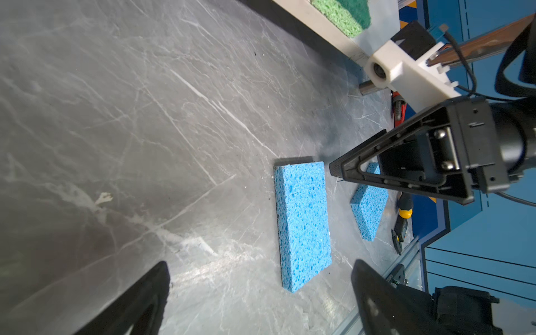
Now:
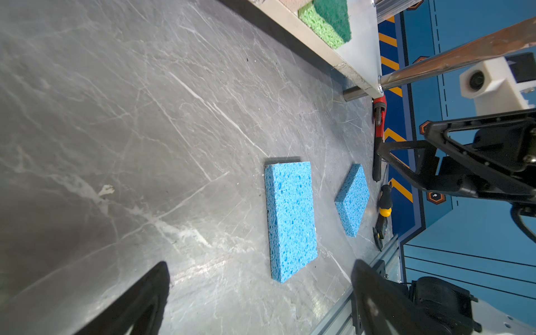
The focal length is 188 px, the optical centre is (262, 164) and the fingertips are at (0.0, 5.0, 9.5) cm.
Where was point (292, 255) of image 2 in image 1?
[304, 262]
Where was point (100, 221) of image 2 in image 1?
[97, 231]
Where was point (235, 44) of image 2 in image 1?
[241, 37]
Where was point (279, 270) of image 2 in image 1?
[291, 279]
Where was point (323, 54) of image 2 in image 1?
[337, 44]
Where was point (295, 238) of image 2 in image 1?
[307, 245]
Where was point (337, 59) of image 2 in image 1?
[353, 48]
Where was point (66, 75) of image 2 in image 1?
[59, 77]
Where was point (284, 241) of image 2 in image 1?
[295, 248]
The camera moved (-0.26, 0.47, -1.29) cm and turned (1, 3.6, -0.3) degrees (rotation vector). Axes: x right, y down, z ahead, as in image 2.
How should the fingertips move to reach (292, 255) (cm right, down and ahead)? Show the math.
Match in image 1: (304, 262)
Lens distortion: small
With the camera's turn undone = (304, 262) rotated by (-1, -3.6, 0.3) degrees = (292, 265)
Shift in y = 265 − 255 = 10 px
Pixels from centre = 265 − 164 = 101 px
Depth = (focal length × move down − pixels from centre × move ahead) ÷ shift = (188 × 0.47 − 101 × (-1.29)) ÷ 10 = (88.36 − (-130.29)) ÷ 10 = 218.65 ÷ 10 = 21.9 cm
Right of the camera ≈ 3.6 cm
Down from the camera ≈ 9.8 cm
Offset = (right, down, depth) − fingertips = (3.6, 9.8, 21.9) − (0.0, 5.0, 9.5) = (3.6, 4.8, 12.4) cm
Between the fingers? no
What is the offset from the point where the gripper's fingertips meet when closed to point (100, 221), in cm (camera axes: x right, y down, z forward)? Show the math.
Match in image 1: (97, 231)
Lens distortion: small
With the camera's turn undone = (97, 231) rotated by (-1, -3.6, 0.3) degrees = (73, 238)
Shift in x = 73 − 100 = -27 px
Pixels from centre = 73 − 262 = -189 px
Depth = (focal length × move right − pixels from centre × move ahead) ÷ shift = (188 × (-0.26) − (-189) × (-1.29)) ÷ (-27) = (-48.88 − 243.81) ÷ (-27) = -292.69 ÷ (-27) = 10.8 cm
Right of the camera ≈ -9.3 cm
Down from the camera ≈ 3.1 cm
Offset = (right, down, depth) − fingertips = (-9.3, 3.1, 10.8) − (0.0, 5.0, 9.5) = (-9.3, -1.9, 1.3) cm
Between the fingers? no
